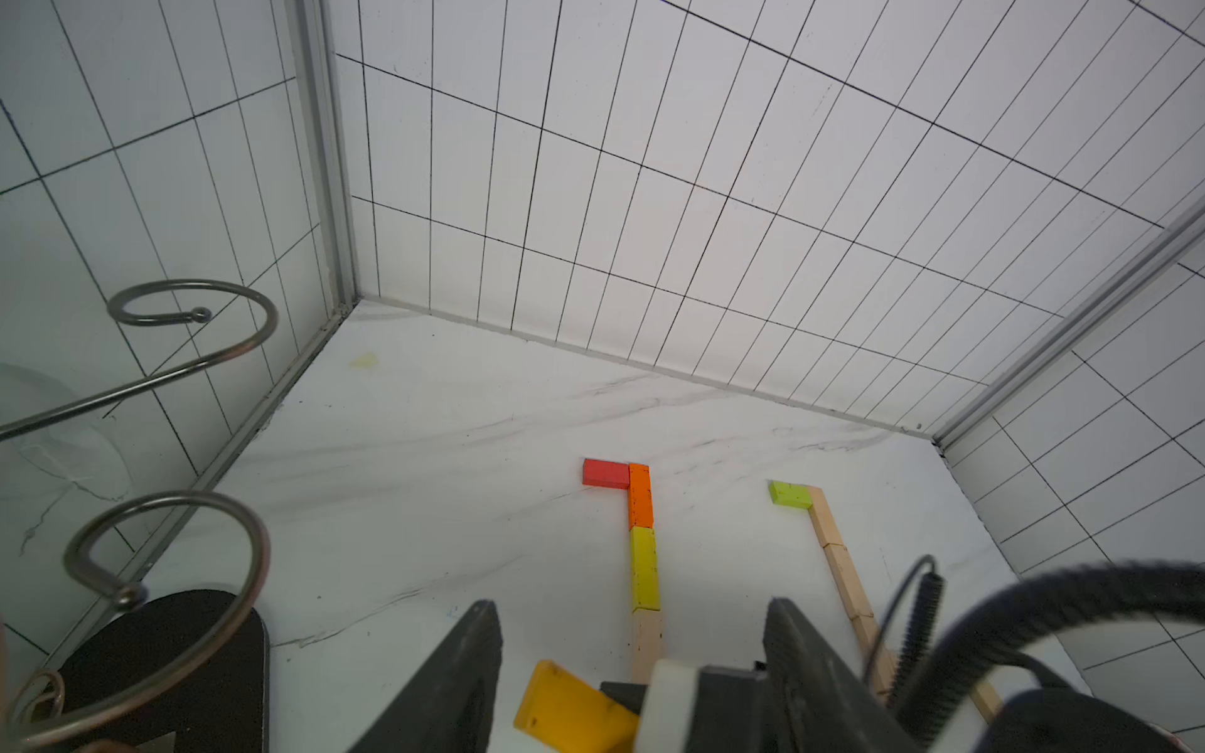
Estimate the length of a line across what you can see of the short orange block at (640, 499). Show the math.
Actual span ~ 7.9 cm
Edge pixels: (639, 464), (641, 527)
Span in pixels = sqrt((641 - 639)**2 + (527 - 464)**2) = 63 px
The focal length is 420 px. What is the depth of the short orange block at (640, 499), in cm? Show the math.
Distance = focal length * actual span / span in pixels = 420 * 7.9 / 63 = 52.7 cm
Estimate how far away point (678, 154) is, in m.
0.55
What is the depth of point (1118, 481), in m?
0.65
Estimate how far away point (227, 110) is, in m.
0.40
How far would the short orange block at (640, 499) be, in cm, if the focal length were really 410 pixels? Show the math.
Distance = focal length * actual span / span in pixels = 410 * 7.9 / 63 = 51.4 cm
